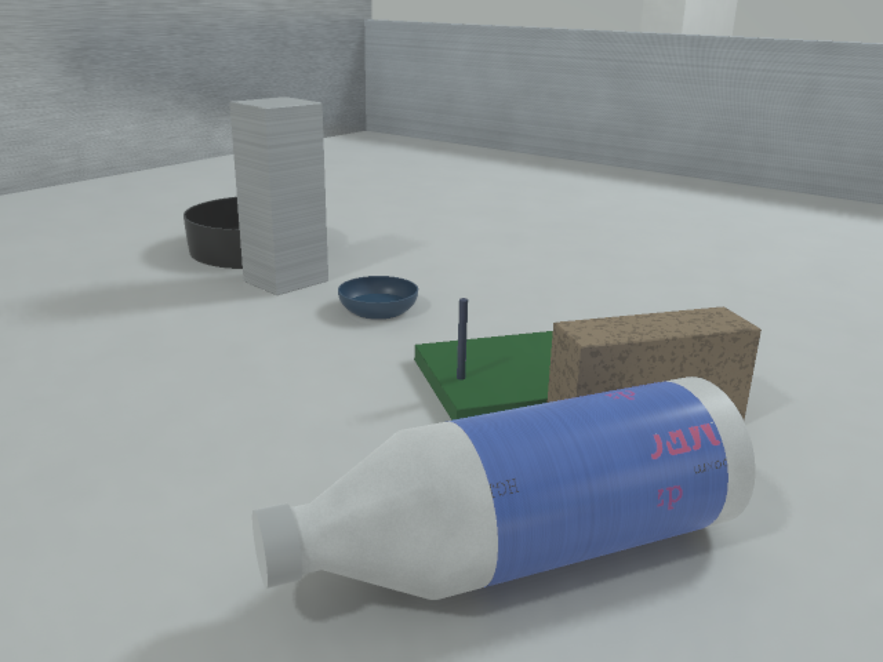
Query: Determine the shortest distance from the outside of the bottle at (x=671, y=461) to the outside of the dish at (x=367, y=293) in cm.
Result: 25
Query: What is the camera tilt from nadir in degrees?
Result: 67
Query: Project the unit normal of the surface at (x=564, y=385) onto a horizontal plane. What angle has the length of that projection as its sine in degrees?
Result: 90
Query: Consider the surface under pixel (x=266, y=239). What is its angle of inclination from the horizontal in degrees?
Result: 90
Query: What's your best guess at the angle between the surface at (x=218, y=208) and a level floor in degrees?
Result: 88
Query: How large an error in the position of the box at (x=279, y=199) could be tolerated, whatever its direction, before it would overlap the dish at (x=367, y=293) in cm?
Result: 5
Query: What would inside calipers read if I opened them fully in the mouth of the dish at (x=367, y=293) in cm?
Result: 6
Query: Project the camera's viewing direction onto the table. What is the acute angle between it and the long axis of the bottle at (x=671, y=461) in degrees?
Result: 67
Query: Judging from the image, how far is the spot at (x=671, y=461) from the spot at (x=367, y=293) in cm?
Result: 37
